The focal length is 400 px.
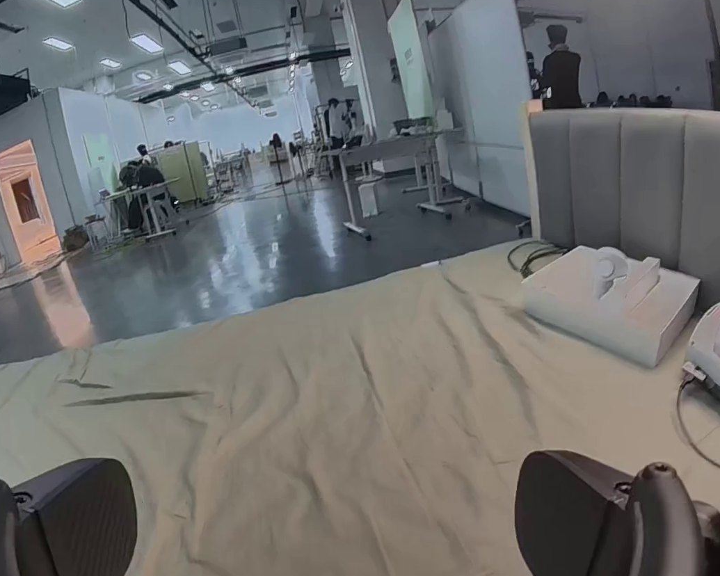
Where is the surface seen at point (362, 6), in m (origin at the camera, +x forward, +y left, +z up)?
(5.022, -0.130, 4.231)

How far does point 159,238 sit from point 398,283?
5014 millimetres

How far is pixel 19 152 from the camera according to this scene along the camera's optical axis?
5215 millimetres

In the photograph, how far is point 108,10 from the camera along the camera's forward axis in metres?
4.817

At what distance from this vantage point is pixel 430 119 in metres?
3.579

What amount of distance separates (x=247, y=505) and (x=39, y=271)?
6545mm

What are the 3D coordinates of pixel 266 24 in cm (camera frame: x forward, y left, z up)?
(643.1, 169.2, 510.2)

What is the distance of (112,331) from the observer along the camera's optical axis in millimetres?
2372

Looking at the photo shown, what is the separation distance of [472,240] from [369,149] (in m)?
1.075

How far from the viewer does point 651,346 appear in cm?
48.9

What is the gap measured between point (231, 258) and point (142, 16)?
5553mm

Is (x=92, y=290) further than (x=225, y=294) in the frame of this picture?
Yes

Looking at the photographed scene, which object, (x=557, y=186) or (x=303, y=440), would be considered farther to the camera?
(x=557, y=186)

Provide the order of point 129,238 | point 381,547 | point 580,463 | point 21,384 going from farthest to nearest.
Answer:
1. point 129,238
2. point 21,384
3. point 381,547
4. point 580,463

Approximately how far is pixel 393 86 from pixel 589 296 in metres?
5.719

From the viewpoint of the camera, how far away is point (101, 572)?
0.066 m

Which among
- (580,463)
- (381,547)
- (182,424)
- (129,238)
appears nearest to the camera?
(580,463)

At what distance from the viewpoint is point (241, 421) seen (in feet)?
1.844

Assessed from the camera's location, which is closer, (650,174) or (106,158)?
(650,174)

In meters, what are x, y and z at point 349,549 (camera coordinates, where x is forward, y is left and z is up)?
(0.347, 0.005, -0.264)

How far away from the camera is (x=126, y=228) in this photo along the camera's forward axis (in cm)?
566.0

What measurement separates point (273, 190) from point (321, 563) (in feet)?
21.102

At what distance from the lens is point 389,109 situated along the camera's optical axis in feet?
18.255
